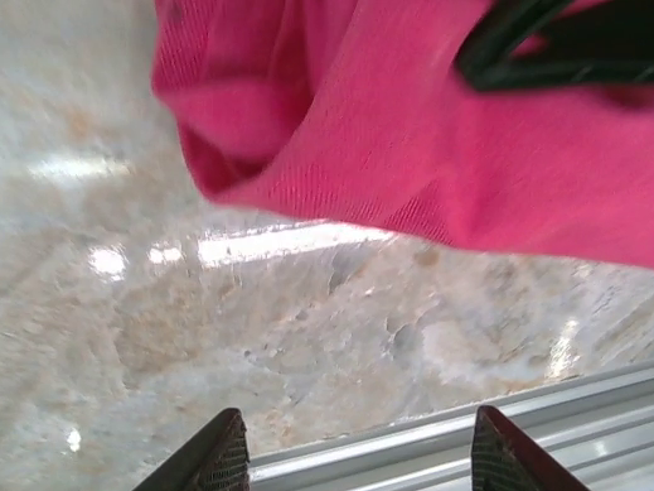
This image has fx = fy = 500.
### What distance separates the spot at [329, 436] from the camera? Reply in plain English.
The spot at [329, 436] appears at a camera distance of 24.6 centimeters.

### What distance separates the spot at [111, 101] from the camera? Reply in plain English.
The spot at [111, 101] appears at a camera distance of 15.5 centimeters.

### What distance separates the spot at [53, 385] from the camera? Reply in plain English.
The spot at [53, 385] appears at a camera distance of 19.3 centimeters.

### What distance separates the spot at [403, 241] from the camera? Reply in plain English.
The spot at [403, 241] appears at a camera distance of 20.5 centimeters.

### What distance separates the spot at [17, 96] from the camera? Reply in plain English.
The spot at [17, 96] appears at a camera distance of 14.8 centimeters.

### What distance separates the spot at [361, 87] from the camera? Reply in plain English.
The spot at [361, 87] appears at a camera distance of 12.3 centimeters.

